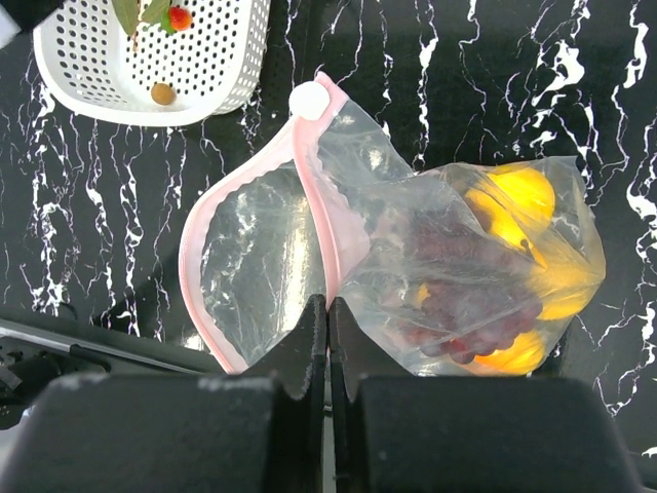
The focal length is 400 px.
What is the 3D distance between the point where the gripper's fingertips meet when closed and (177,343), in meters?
0.421

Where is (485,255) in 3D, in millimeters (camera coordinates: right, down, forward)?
(122, 3, 322)

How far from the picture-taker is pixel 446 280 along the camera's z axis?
1.017ft

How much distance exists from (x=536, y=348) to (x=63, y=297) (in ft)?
1.932

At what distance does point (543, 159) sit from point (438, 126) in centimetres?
10.1

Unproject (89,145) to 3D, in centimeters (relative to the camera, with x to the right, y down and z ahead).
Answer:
(-30.9, -13.4, 50.7)

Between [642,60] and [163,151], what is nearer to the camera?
[642,60]

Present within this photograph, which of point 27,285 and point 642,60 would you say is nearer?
point 642,60

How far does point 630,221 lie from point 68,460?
1.439ft

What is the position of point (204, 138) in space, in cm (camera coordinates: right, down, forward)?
(-14.7, -13.0, 46.2)

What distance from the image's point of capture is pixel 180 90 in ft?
1.503

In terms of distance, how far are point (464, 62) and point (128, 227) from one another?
0.431 meters

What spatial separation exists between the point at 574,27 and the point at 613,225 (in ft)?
0.590

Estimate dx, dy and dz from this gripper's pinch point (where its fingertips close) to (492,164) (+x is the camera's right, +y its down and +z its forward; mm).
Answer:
(155, -102, 234)

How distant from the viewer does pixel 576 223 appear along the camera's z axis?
36.4 centimetres

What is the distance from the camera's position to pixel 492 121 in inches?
14.91

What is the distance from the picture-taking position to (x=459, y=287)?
31.4 cm

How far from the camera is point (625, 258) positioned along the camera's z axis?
0.363 metres

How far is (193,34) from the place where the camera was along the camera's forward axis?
444 millimetres

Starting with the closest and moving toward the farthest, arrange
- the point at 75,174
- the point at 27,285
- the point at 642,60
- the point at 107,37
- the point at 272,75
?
the point at 642,60 → the point at 272,75 → the point at 107,37 → the point at 75,174 → the point at 27,285

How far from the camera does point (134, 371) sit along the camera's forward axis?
1.748 feet

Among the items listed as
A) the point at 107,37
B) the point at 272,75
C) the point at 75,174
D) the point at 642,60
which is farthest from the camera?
the point at 75,174

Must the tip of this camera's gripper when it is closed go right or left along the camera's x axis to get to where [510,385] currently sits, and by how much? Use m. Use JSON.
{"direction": "right", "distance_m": 0.017}

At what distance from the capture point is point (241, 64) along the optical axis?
0.350 m

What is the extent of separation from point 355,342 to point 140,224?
47.6 centimetres

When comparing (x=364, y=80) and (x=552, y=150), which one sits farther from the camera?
(x=364, y=80)

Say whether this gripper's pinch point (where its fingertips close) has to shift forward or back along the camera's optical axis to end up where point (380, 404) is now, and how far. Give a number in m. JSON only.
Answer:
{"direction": "back", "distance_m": 0.115}
